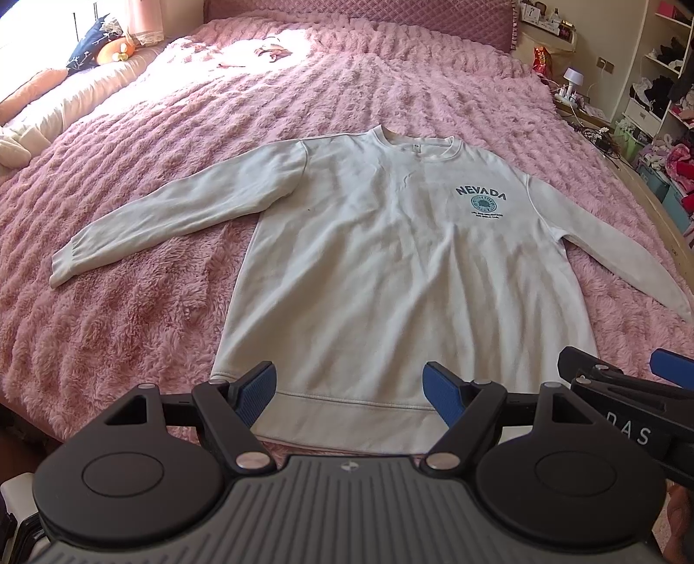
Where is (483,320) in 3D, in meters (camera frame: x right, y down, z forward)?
(0.160, 0.036, 0.359)

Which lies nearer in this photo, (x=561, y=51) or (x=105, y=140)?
(x=105, y=140)

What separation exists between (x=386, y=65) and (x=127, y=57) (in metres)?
1.225

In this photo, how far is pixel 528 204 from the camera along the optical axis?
1.663 ft

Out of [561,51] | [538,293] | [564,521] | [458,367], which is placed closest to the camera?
[564,521]

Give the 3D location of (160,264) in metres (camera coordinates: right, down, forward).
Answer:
(-0.244, -0.034, 0.372)

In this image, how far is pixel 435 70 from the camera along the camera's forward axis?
1.181 metres

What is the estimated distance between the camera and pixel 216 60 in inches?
42.98

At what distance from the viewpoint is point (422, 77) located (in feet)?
3.471

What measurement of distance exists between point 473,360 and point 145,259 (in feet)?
1.429

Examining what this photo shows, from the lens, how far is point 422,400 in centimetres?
30.0

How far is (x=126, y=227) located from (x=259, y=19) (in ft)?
5.487

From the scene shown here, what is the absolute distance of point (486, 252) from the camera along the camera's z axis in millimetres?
426

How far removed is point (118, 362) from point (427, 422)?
340 millimetres

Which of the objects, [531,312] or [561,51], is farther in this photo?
[561,51]

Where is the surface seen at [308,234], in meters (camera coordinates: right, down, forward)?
(-0.053, -0.076, 0.427)

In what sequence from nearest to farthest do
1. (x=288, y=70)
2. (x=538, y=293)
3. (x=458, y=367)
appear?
(x=458, y=367) < (x=538, y=293) < (x=288, y=70)

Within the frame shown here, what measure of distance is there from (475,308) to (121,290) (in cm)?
44.8

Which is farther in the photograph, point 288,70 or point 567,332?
point 288,70

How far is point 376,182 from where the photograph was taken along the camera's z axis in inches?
20.02

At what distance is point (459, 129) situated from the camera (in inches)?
27.11

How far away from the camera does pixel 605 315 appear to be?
36.2 cm

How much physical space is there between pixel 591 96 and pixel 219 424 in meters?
2.848
